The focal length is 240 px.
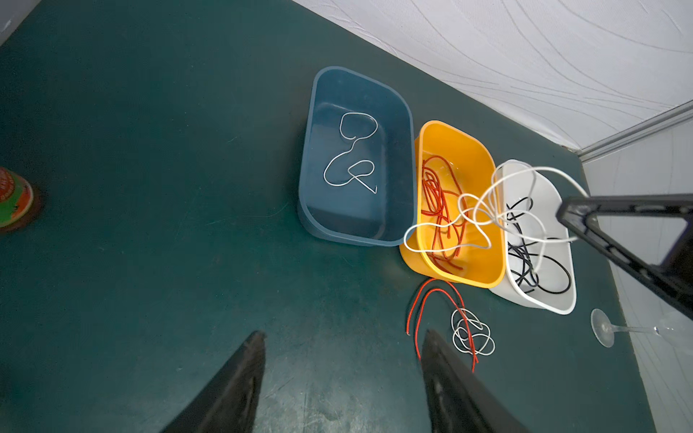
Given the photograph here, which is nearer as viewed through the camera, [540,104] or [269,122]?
[269,122]

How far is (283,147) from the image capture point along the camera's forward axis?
35.5 cm

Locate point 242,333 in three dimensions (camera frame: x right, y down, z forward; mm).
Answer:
(-112, 129, 269)

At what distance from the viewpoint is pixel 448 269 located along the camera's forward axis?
15.67 inches

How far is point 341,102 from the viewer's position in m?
0.402

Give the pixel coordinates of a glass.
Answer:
(607,329)

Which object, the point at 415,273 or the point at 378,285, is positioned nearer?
the point at 378,285

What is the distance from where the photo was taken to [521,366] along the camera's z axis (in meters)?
0.398

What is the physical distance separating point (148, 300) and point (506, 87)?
2.448 feet

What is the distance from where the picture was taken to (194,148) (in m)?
0.309

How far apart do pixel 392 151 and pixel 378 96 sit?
0.280ft

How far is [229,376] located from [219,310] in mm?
231

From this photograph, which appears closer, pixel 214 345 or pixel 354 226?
pixel 214 345

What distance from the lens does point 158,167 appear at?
0.287 meters

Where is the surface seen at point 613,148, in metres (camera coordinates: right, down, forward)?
(0.745, -0.159, 0.663)

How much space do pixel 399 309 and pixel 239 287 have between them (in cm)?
21.8

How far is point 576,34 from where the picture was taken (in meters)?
0.454

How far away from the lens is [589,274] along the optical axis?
21.49 inches
